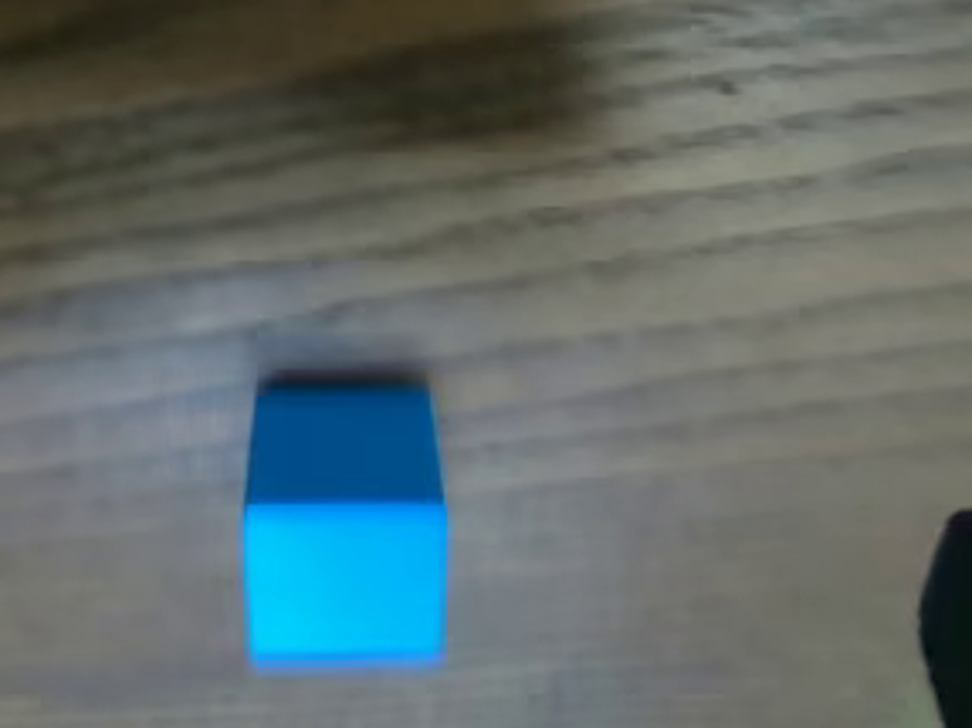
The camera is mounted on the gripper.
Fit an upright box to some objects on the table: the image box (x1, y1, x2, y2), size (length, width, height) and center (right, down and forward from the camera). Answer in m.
- blue cube: [244, 383, 447, 670]; [0.028, 0.026, 0.026]; [-0.020, 0.021, 0.157] m

